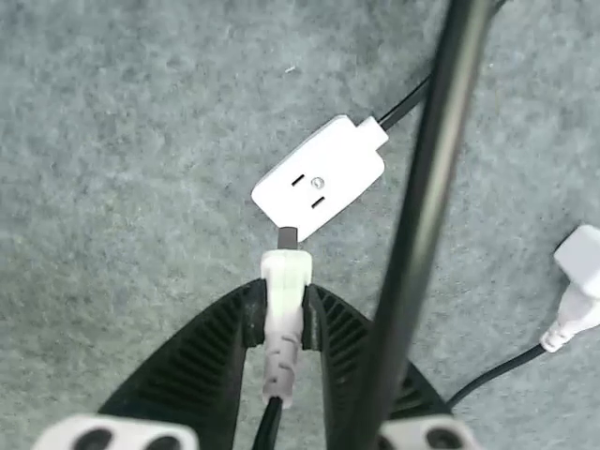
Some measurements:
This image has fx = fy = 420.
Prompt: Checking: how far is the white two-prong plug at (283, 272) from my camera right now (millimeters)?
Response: 135 millimeters.

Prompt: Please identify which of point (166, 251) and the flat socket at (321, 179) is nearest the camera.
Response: The flat socket at (321, 179).

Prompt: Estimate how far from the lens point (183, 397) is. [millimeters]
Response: 85 millimeters.

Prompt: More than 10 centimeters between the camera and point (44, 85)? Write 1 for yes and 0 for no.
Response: 1

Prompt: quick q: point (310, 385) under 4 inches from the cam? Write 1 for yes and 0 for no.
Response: 0

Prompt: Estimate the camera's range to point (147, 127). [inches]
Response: 7.0 inches.

